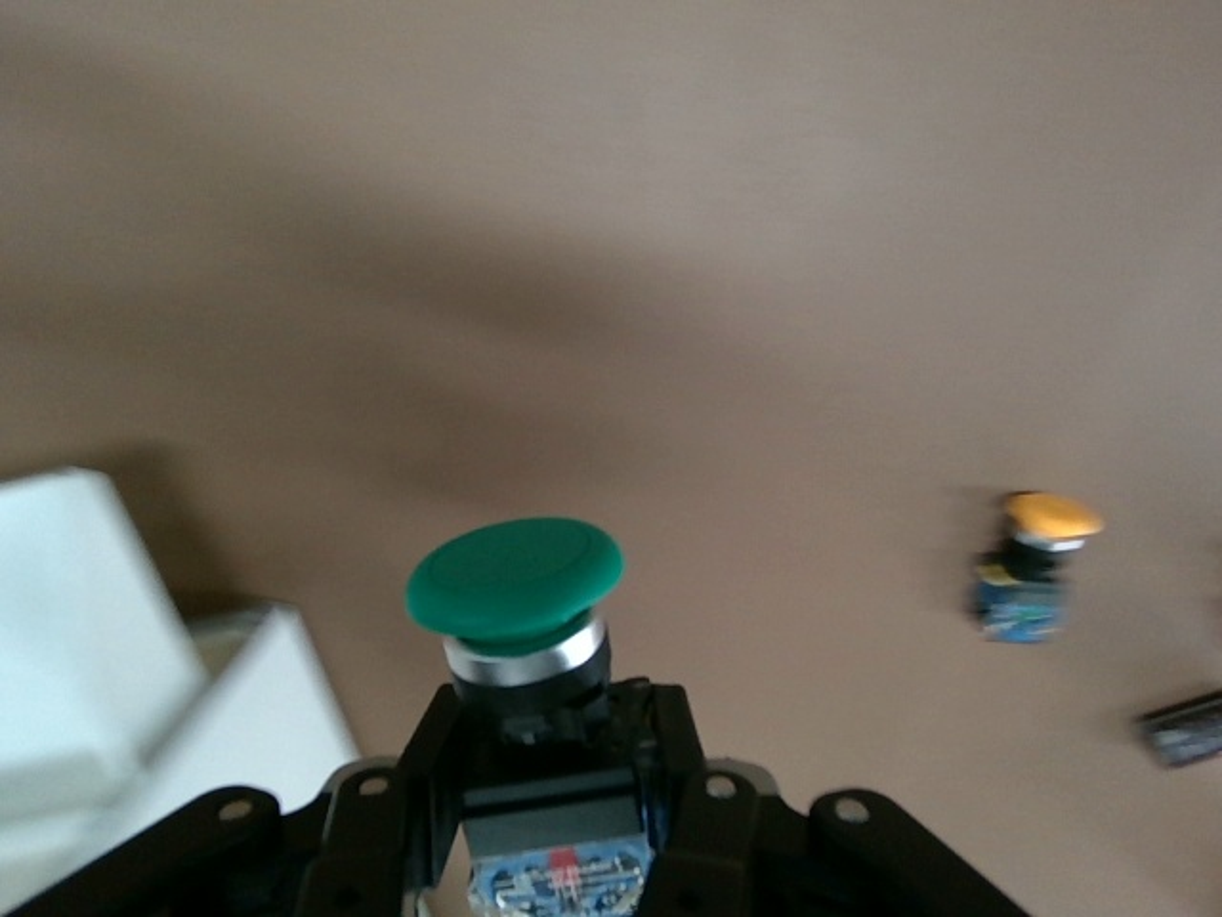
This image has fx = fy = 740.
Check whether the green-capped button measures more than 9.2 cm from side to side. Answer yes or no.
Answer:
no
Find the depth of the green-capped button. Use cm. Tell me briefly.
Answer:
I'd say 13.0 cm.
